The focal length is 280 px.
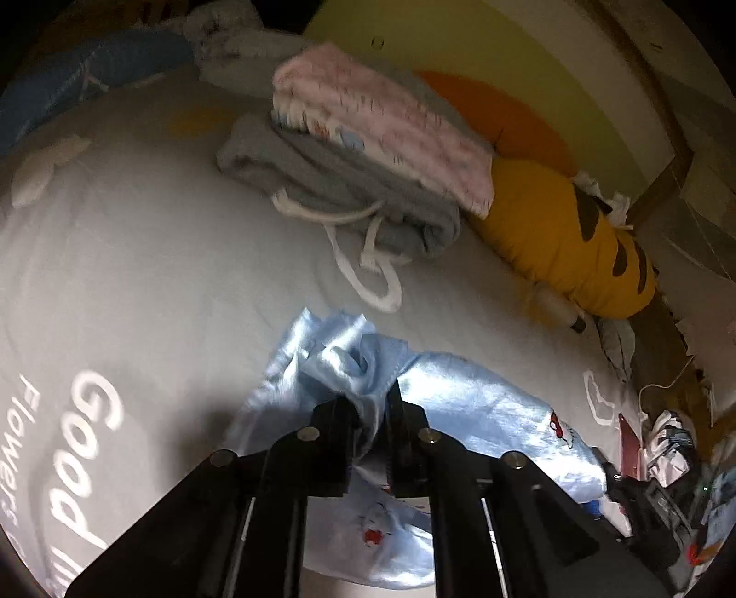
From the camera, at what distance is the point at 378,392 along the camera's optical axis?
104 millimetres

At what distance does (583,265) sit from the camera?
42.6 centimetres

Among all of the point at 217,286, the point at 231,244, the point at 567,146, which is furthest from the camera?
the point at 567,146

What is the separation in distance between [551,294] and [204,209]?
1.855ft

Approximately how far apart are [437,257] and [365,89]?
0.225 metres

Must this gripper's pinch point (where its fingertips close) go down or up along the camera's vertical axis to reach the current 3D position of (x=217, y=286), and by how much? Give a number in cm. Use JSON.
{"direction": "up", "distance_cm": 4.9}

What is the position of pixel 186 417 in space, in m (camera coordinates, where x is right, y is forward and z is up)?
(-0.100, 0.124, -0.062)

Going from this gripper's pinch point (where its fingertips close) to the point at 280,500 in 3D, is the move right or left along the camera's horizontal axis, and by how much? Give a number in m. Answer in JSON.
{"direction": "left", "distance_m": 0.020}

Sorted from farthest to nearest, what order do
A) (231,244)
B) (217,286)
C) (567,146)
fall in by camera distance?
(567,146) > (231,244) > (217,286)

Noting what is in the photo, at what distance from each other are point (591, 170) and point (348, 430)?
4.159ft

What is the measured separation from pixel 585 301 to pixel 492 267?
1.101ft

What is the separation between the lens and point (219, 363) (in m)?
0.153

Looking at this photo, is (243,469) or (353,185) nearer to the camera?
(243,469)

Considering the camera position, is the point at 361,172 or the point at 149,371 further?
the point at 361,172

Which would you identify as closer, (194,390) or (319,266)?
(194,390)

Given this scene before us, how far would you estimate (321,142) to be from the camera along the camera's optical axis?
0.253m

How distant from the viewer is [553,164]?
2.059ft

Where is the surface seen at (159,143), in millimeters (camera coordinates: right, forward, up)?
(-243, 222, 191)

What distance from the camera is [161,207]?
18.6 cm

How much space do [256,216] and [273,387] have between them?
0.164m

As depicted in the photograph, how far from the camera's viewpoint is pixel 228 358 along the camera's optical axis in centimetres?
15.8

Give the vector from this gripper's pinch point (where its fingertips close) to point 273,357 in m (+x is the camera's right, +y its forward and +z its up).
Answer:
(-0.060, 0.044, 0.002)

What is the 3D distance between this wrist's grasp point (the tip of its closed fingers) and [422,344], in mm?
133

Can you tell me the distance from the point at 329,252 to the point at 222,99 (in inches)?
15.10

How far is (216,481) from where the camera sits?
0.055 metres

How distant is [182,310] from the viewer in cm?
15.6

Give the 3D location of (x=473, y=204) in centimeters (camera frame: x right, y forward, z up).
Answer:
(12.8, 30.5, 12.1)
